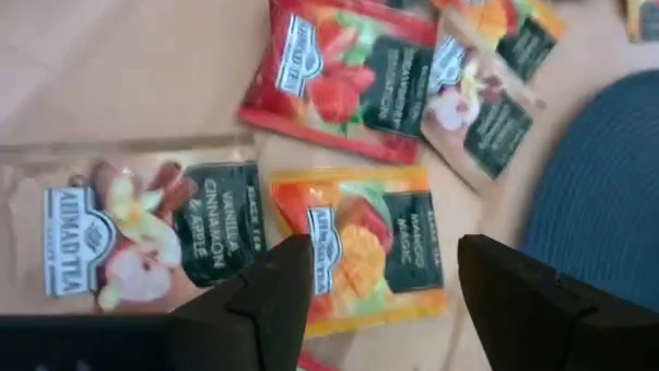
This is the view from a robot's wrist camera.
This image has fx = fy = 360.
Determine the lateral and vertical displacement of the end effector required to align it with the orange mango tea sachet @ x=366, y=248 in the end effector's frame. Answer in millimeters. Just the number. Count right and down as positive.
-4, 22

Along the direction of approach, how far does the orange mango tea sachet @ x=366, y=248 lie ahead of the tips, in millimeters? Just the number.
33

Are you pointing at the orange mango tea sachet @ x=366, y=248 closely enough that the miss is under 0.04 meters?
Yep

